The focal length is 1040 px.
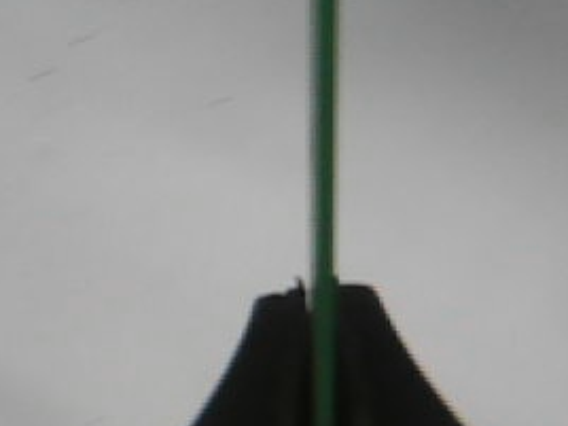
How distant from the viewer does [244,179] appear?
27.7 cm

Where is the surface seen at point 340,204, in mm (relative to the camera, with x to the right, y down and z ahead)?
(14, -2, 269)

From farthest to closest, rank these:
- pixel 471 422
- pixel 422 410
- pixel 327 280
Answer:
pixel 471 422
pixel 327 280
pixel 422 410

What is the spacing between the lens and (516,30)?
0.265m

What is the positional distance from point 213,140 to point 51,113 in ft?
0.160

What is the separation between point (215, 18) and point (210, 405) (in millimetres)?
208

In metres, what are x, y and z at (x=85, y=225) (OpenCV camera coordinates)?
(-0.054, 0.003, 0.286)

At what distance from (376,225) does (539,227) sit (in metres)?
0.040

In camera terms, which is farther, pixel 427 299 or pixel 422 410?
pixel 427 299

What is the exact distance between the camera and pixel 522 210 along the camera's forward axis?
0.845 feet

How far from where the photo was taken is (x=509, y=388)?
25.1cm

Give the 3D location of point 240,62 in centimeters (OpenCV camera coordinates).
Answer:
(-1.2, -4.1, 28.3)

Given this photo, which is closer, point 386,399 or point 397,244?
point 386,399

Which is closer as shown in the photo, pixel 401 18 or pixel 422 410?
pixel 422 410

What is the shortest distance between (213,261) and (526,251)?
0.080 m

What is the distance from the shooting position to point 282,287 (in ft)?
0.883

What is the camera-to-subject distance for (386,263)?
264 mm

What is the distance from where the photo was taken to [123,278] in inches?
11.03

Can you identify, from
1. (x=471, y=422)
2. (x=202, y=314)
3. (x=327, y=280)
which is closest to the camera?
(x=327, y=280)

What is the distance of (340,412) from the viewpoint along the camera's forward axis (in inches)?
3.65

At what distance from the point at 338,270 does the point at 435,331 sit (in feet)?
0.093

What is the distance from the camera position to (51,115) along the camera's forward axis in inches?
11.57
